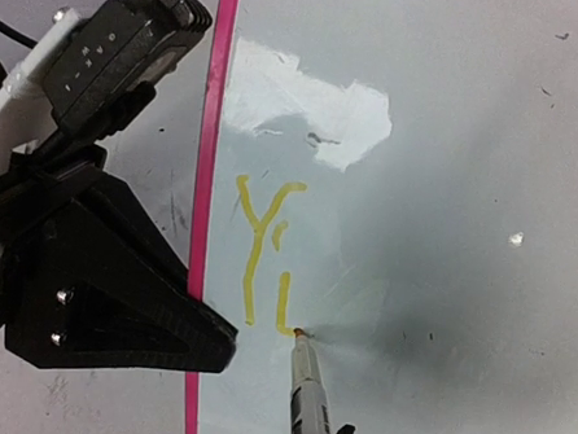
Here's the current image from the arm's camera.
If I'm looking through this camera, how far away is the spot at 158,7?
11.7 cm
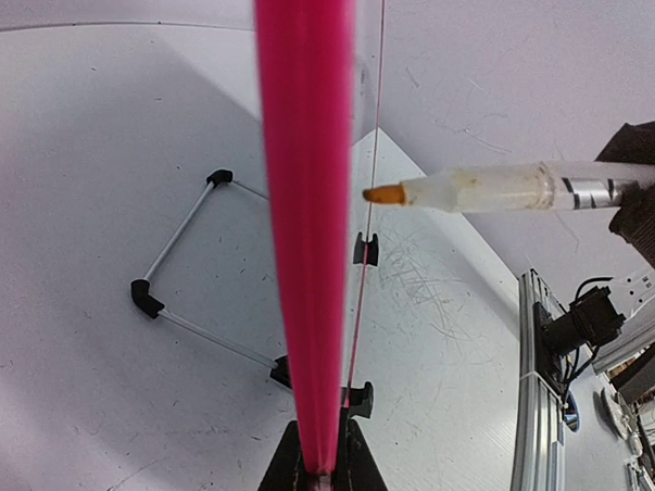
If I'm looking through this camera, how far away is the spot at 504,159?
62.6 cm
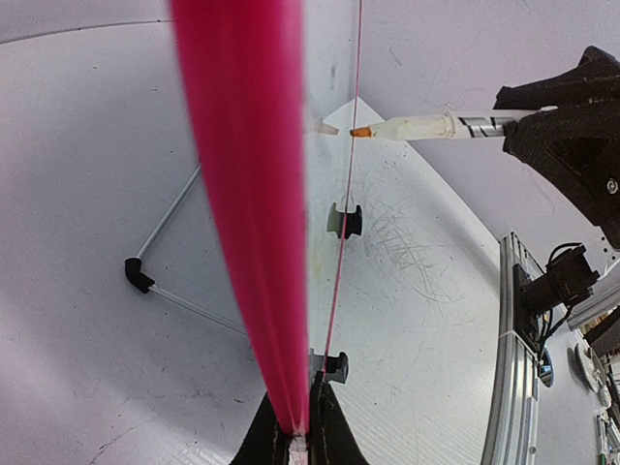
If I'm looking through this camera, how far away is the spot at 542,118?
9.0 cm
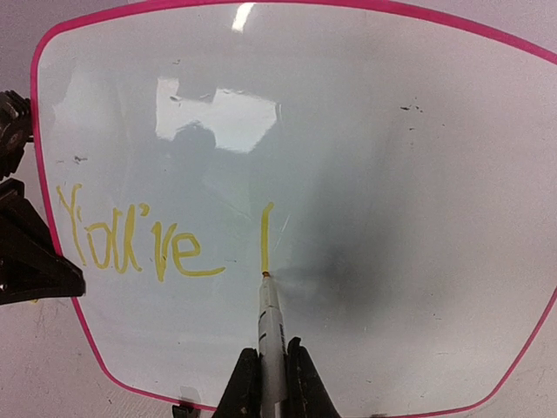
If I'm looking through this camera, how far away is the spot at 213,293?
16.5 cm
